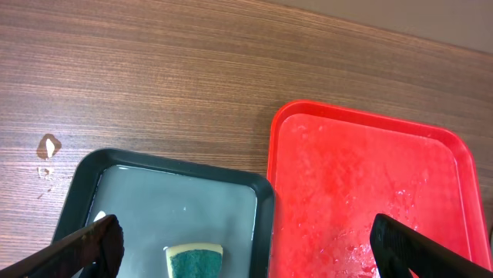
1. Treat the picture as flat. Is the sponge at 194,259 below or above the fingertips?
below
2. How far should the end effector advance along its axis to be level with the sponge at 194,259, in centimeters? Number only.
8.7
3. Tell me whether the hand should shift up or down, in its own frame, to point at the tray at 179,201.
down
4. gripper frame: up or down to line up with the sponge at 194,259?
down
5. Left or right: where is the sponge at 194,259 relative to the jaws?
left
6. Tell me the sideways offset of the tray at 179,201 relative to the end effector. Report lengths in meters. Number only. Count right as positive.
-0.072
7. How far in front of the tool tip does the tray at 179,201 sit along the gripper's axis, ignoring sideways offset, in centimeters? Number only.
14.1
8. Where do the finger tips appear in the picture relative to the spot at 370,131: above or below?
below
